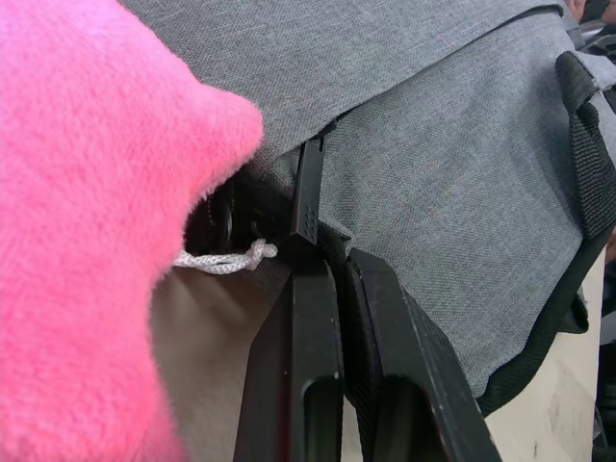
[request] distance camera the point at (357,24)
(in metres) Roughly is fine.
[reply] 0.12
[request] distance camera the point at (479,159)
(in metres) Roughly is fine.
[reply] 0.13
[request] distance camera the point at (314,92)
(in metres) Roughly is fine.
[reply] 0.10
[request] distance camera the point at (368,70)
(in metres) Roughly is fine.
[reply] 0.11
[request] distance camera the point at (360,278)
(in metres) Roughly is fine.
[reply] 0.08
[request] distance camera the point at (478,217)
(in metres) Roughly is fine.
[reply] 0.12
